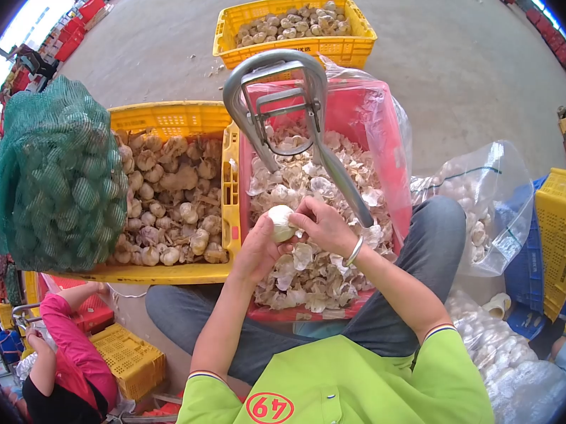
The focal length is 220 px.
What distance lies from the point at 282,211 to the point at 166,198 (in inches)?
16.63

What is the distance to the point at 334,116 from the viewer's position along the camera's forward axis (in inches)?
23.41

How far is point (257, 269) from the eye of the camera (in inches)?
13.97

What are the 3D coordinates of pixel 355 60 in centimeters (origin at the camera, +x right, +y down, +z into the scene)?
(28.2, -59.5, 66.3)

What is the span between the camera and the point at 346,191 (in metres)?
0.296

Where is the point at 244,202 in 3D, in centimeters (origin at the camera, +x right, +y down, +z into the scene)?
(-8.9, -2.2, 50.4)

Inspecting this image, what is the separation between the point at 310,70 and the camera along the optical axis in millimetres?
208

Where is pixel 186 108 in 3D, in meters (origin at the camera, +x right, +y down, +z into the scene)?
(-0.224, -0.242, 0.427)

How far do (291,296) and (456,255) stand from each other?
334 mm

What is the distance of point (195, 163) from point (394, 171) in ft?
1.802

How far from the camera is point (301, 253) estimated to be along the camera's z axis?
1.505ft

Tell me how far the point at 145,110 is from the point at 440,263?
2.243 feet

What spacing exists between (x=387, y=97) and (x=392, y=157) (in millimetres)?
183

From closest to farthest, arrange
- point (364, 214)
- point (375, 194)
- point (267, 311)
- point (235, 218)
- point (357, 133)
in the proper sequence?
point (364, 214) < point (235, 218) < point (267, 311) < point (375, 194) < point (357, 133)

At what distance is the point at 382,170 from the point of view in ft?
1.703

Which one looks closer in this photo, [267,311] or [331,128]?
[267,311]

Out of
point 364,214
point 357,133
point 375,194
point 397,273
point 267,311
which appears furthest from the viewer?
point 357,133

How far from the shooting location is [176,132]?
20.94 inches

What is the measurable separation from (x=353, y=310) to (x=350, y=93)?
0.567m

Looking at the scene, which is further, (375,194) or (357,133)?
(357,133)

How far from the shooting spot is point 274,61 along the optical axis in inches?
7.20

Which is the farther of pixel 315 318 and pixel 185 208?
pixel 185 208

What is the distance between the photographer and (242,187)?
50.4 cm
